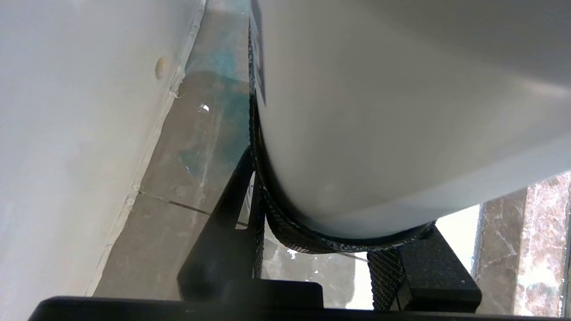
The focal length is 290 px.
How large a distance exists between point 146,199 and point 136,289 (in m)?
0.070

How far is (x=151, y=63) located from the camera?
0.731ft

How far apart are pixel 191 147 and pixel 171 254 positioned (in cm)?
8.9

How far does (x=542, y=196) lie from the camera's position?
241mm

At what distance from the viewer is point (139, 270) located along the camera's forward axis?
22.5 cm

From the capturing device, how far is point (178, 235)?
23.3cm

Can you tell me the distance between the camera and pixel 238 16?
0.896 ft

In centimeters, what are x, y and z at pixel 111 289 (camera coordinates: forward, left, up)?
(22.0, 13.7, -10.0)

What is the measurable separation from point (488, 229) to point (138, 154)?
318mm

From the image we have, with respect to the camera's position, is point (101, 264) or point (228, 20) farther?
point (228, 20)

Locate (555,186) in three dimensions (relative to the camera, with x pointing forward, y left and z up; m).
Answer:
(0.243, -0.228, -0.022)

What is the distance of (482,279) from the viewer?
254 millimetres

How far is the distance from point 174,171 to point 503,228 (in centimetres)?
29.2

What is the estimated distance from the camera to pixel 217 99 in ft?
0.841

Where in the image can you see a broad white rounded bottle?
[379,111]

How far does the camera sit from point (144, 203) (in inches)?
9.22
